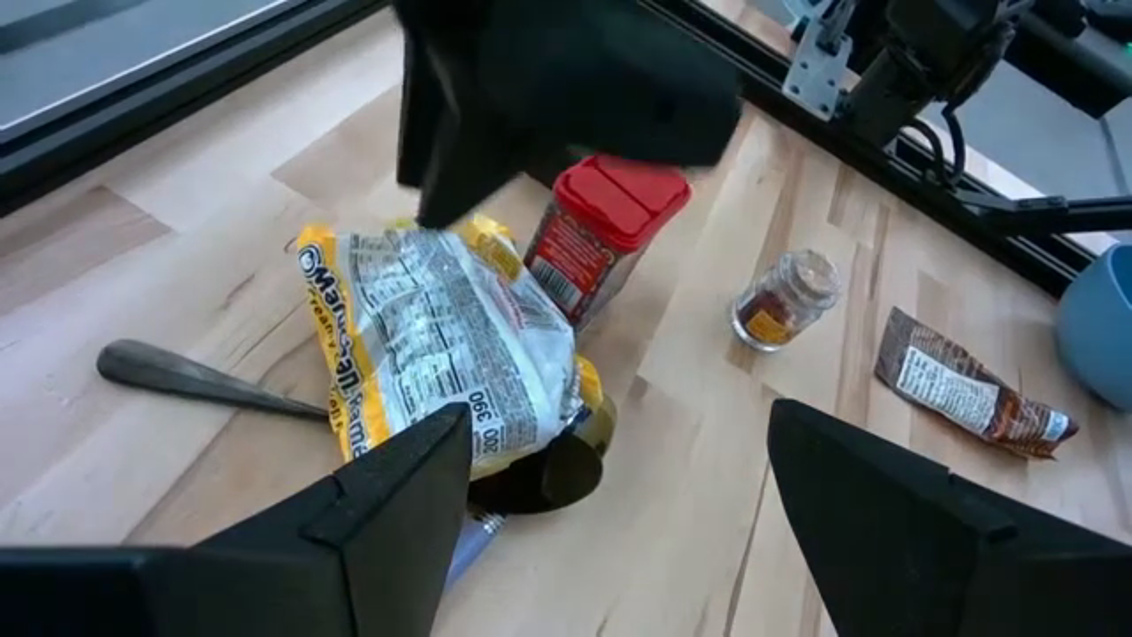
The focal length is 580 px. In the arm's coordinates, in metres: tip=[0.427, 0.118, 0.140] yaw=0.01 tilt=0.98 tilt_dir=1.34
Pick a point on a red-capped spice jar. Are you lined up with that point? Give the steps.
Red-capped spice jar: pixel (619, 197)
Going straight down, the gripper lands at: (470, 574)
Gap right in the picture ≈ 0.036 m
Gap up in the picture ≈ 0.144 m
Picture right, in the arm's axes = (cos(yaw), sin(yaw)) = (cos(0.01), sin(0.01)) = (1.000, 0.010)
Picture up, in the arm's axes = (-sin(yaw), cos(yaw)) = (-0.010, 1.000)
Move = gap right × picture right + gap up × picture up = 0.036 × (1.000, 0.010) + 0.144 × (-0.010, 1.000) = (0.035, 0.144) m
New position = tip + move = (0.427, 0.118) + (0.035, 0.144) = (0.462, 0.262) m
Length of the move = √(0.035² + 0.144²) = 0.148 m
Lined up (within 0.02 m)? 0.148 ≥ 0.02, so no
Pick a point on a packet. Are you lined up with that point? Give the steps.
Packet: pixel (929, 370)
Going straight down, the gripper lands at: (470, 574)
Gap right in the picture ≈ 0.298 m
Gap up in the picture ≈ 0.145 m
Picture right, in the arm's axes = (cos(yaw), sin(yaw)) = (cos(0.01), sin(0.01)) = (1.000, 0.010)
Picture up, in the arm's axes = (-sin(yaw), cos(yaw)) = (-0.010, 1.000)
Move = gap right × picture right + gap up × picture up = 0.298 × (1.000, 0.010) + 0.145 × (-0.010, 1.000) = (0.297, 0.148) m
New position = tip + move = (0.427, 0.118) + (0.297, 0.148) = (0.724, 0.266) m
Length of the move = √(0.297² + 0.148²) = 0.332 m
Lined up (within 0.02 m)? 0.332 ≥ 0.02, so no
